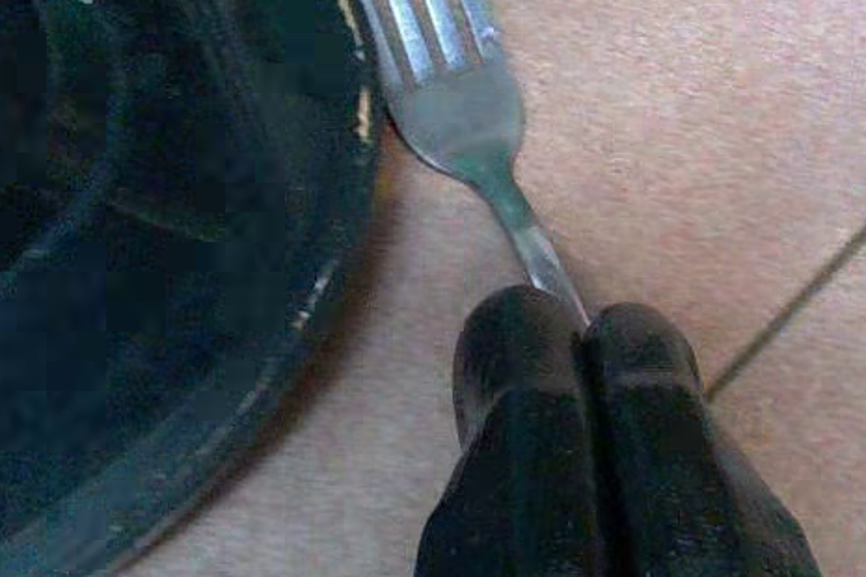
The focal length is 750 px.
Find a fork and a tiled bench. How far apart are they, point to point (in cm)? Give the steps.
Fork: pixel (440, 60), depth ≈ 13.7 cm
Tiled bench: pixel (822, 99), depth ≈ 13.6 cm
Gap in the image plane ≈ 7.0 cm
Depth gap = 13.7 - 13.6 = 0.1 cm
Straight-line distance = √(gap in the image plane² + depth gap²) = √(7.0² + 0.1²) = 7.0 cm
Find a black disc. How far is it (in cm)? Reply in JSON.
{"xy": [95, 246], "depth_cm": 10.5}
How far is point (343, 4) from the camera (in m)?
0.123
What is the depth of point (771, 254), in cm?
12.3
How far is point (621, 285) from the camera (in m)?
0.120
